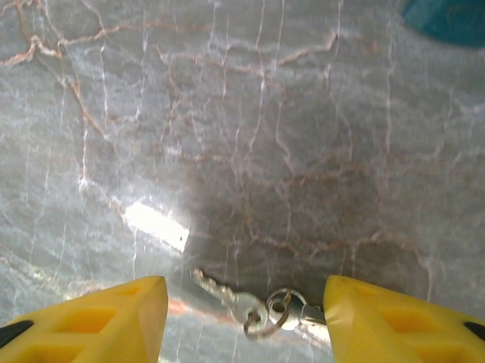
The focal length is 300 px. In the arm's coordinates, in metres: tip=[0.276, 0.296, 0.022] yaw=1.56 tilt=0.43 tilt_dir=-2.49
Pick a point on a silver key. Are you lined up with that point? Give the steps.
Silver key: pixel (243, 304)
Where the gripper would land: (251, 281)
Offset right in the picture ~ -0.003 m
Offset up in the picture ~ -0.009 m
Picture right, in the arm's axes = (cos(yaw), sin(yaw)) = (cos(1.56), sin(1.56)) = (0.011, 1.000)
Picture up, in the arm's axes = (-sin(yaw), cos(yaw)) = (-1.000, 0.011)
Move = offset right * picture right + offset up * picture up = -0.003 * (0.011, 1.000) + (-0.009) * (-1.000, 0.011) = (0.009, -0.003) m
Goal = tip + move = (0.276, 0.296) + (0.009, -0.003) = (0.285, 0.293) m
Distance to move = sqrt(0.009**2 + (-0.003)**2) = 0.009 m
Lined up (within 0.02 m)? 0.009 < 0.02, so yes
